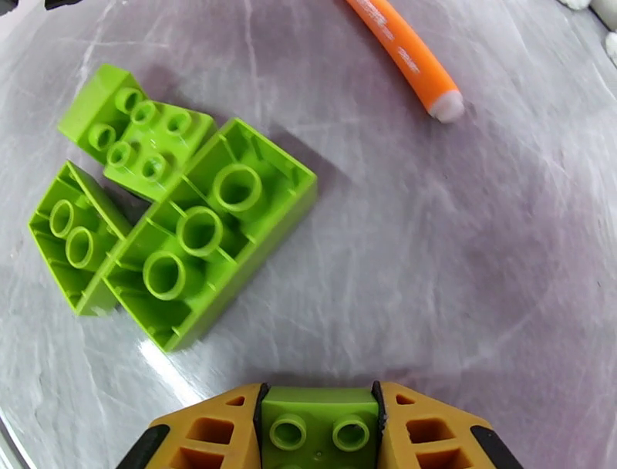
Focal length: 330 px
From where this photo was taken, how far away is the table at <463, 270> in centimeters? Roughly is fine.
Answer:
Somewhere near 10cm.
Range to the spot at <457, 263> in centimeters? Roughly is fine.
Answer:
Looks like 10cm.
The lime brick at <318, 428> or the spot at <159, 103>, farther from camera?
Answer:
The spot at <159, 103> is farther.
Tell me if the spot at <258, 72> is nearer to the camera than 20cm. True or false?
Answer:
true
